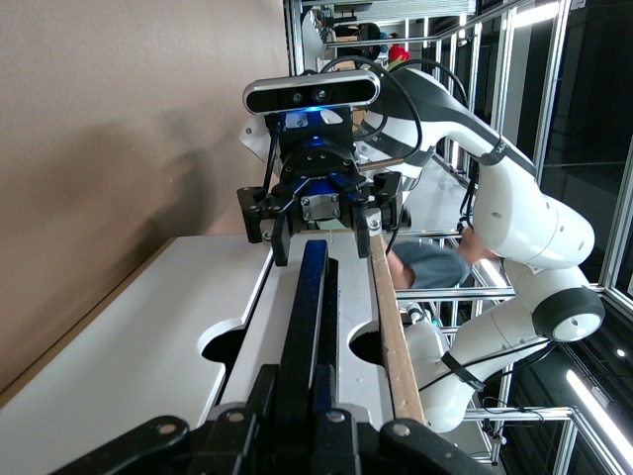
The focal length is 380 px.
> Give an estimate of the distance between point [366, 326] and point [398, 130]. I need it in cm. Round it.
31 cm or so.
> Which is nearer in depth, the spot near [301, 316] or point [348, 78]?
I'd say the spot near [301, 316].
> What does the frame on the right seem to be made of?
Metal, probably aluminium
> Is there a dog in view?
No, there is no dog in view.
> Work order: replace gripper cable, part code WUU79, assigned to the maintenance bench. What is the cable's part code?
The part code is WUU79.
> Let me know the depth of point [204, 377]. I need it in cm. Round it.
Depth: 20 cm.
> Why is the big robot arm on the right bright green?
It isn't green; the robot arm on the right is mostly white.
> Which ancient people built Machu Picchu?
The Inca
